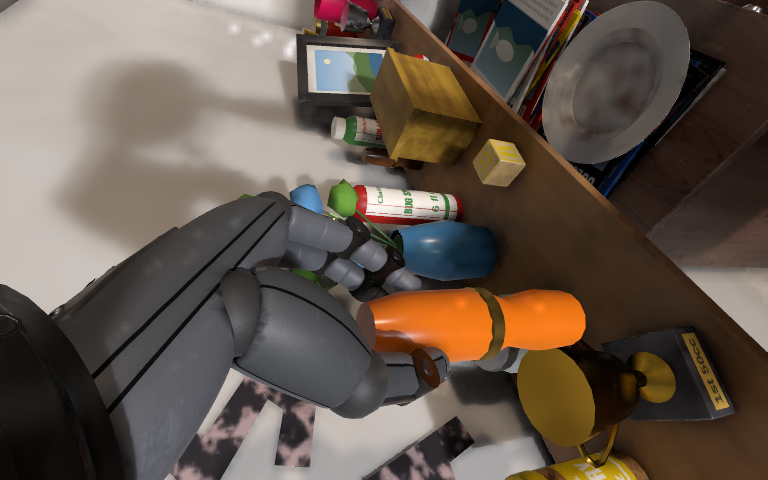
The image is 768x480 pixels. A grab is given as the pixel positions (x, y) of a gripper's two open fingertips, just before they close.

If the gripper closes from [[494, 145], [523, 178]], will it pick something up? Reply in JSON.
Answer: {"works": true}

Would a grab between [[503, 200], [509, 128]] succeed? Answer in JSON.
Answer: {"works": true}

